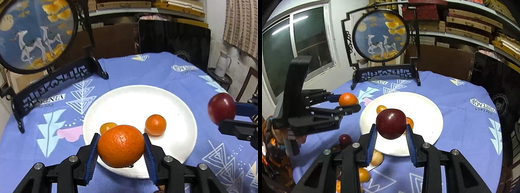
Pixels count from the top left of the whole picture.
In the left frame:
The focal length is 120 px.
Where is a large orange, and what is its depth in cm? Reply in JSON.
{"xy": [121, 146], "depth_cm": 8.9}
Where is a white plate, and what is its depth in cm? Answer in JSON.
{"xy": [137, 99], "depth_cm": 33.6}
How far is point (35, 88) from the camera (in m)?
0.34
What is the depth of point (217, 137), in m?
0.23
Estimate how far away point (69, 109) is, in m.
0.35
